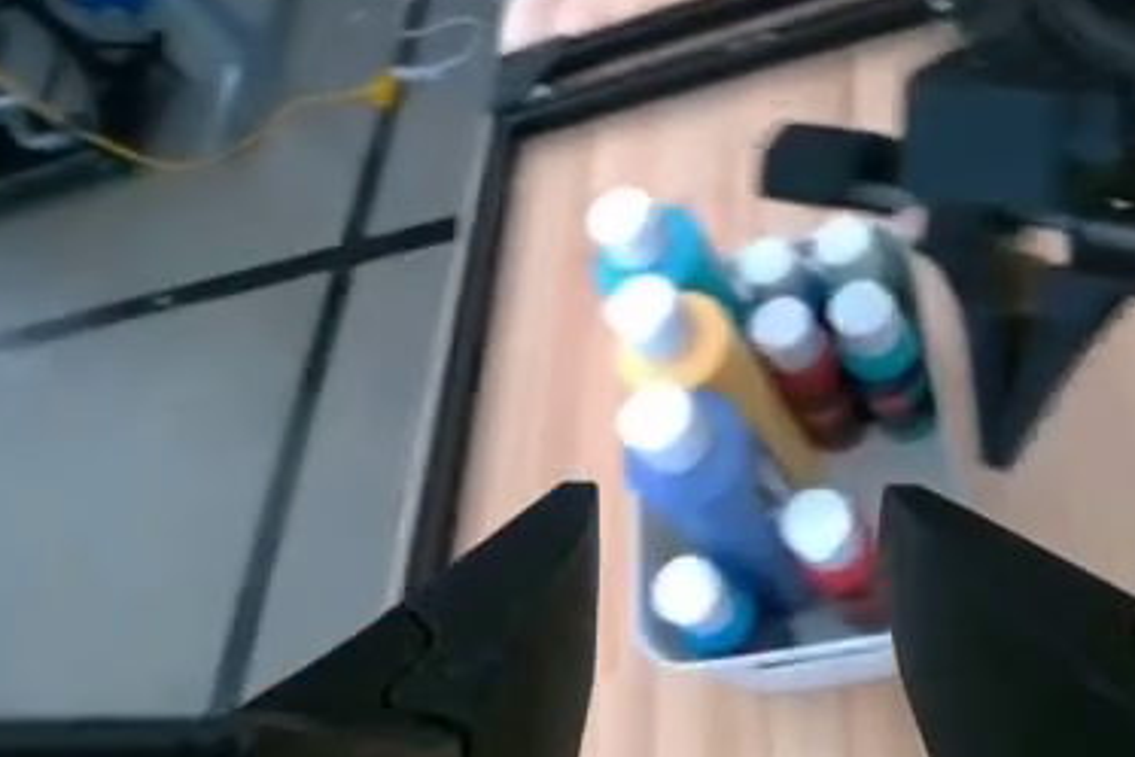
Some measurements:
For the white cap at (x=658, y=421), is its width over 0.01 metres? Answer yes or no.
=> yes
